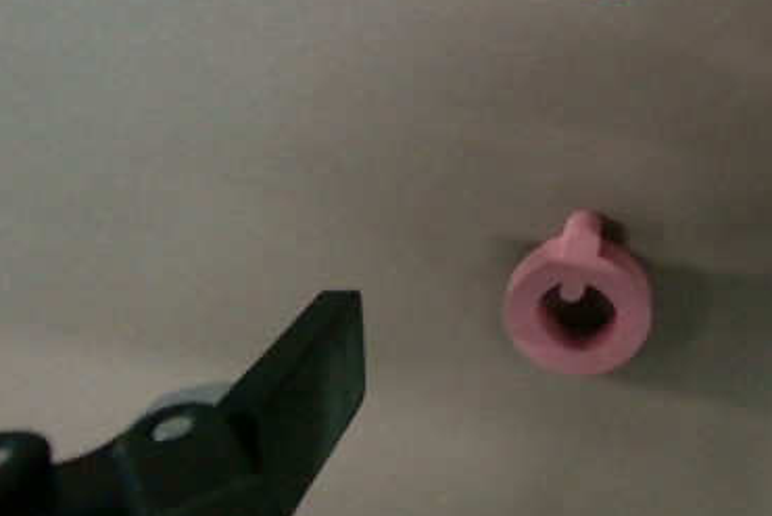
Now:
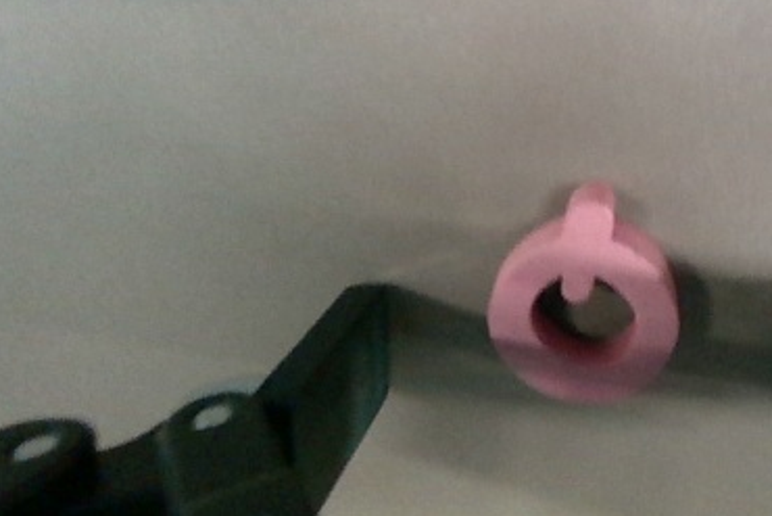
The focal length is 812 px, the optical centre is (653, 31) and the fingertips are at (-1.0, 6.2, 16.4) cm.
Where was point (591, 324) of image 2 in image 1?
[584, 317]
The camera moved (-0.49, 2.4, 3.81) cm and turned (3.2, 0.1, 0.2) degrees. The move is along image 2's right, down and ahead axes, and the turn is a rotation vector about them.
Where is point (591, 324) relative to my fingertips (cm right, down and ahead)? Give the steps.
Same point in image 1: (584, 317)
Lens distortion: small
Corrected for the turn = (584, 317) rotated by (-3.2, -0.1, -0.2) degrees = (582, 369)
Parallax in y = 369 - 324 = 45 px
Pixels from centre = 369 - 31 = 338 px
Depth = (focal length * move down - pixels from centre * move ahead) / parallax = (812 * 2.4 - 338 * 3.81) / 45 = (1948.8 - 1287.78) / 45 = 661.02 / 45 = 14.7 cm
Right of the camera = (x - centre x) * depth / focal length = (591 - 653) * 14.7 / 812 = -1.1 cm
Down from the camera = (y - centre y) * depth / focal length = (324 - 31) * 14.7 / 812 = 5.3 cm
From the fingertips = (right, down, depth) - fingertips = (-1.1, 5.3, 14.7) - (-1.0, 6.2, 16.4) = (-0.1, -0.9, -1.7) cm
Between the fingers? maybe
